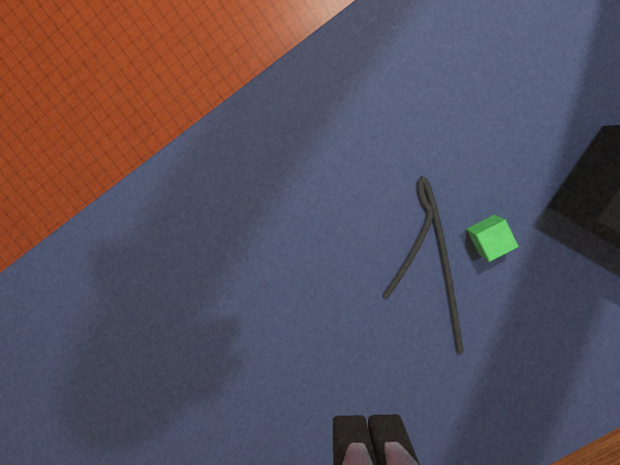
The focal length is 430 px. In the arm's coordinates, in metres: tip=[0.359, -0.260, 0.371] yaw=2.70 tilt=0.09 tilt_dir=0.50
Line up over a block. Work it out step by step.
Block: pixel (492, 237)
Going straight down, the gripper lands at: (338, 231)
Error right in the picture ≈ 0.136 m
Error up in the picture ≈ -0.001 m
Picture right, in the arm's axes = (cos(yaw), sin(yaw)) = (cos(2.70), sin(2.70)) = (-0.904, 0.427)
Picture up, in the arm's axes = (-sin(yaw), cos(yaw)) = (-0.427, -0.904)
Move = error right × picture right + error up × picture up = 0.136 × (-0.904, 0.427) + (-0.001) × (-0.427, -0.904) = (-0.123, 0.059) m
New position = tip + move = (0.359, -0.260) + (-0.123, 0.059) = (0.236, -0.201) m
Distance to move = √((-0.123)² + 0.059²) = 0.136 m
Lined up before moving (within 0.02 m)? 0.136 ≥ 0.02, so no
